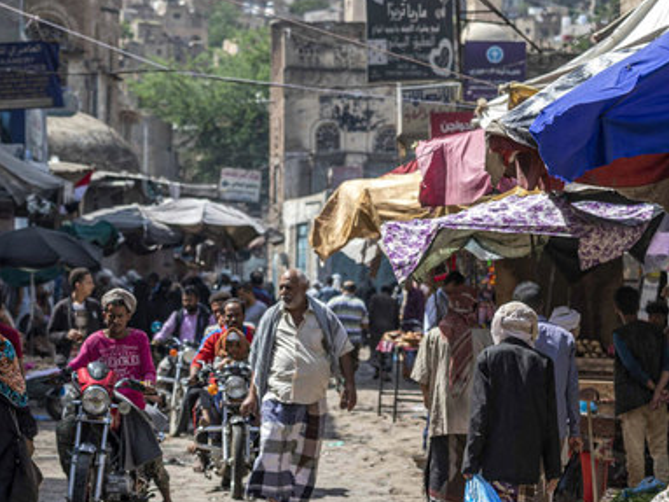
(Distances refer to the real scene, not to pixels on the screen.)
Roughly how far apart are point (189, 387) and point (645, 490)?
20.4ft

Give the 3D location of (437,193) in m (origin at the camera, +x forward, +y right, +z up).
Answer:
(13.57, 0.87, 0.49)

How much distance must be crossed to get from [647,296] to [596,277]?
5.04 m

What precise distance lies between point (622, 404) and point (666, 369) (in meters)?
0.41

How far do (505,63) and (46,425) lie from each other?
39.7ft

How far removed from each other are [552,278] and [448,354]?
3617 mm

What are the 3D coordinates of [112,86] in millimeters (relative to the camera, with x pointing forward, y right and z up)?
(63408, -8829, 6545)

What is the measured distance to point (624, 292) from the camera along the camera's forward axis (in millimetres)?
12268

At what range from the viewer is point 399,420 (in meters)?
20.2

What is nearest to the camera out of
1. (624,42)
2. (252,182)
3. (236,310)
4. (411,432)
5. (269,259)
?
(624,42)

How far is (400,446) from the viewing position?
56.8ft

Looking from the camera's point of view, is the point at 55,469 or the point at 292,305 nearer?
the point at 292,305

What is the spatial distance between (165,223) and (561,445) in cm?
2109

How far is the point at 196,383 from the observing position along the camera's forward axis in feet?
48.8

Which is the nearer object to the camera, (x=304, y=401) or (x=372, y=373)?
(x=304, y=401)

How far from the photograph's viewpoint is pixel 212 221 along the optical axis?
96.5ft

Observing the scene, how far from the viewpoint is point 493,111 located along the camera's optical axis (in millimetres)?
11900

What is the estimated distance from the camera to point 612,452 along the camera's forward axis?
39.4 feet

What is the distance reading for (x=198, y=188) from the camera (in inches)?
2492

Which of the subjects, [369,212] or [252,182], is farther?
[252,182]

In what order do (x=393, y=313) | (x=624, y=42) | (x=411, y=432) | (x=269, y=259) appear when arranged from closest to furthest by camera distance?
(x=624, y=42)
(x=411, y=432)
(x=393, y=313)
(x=269, y=259)

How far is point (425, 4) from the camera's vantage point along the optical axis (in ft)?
92.2

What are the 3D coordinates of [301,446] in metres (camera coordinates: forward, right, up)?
(11.30, -0.23, -1.38)
